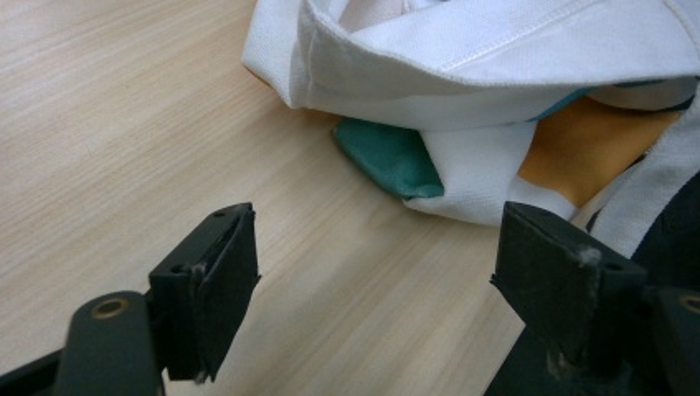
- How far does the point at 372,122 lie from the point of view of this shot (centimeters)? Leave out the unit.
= 14.8
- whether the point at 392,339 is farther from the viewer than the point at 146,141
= No
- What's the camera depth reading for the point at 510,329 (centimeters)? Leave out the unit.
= 13.1
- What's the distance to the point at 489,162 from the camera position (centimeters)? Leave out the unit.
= 13.0
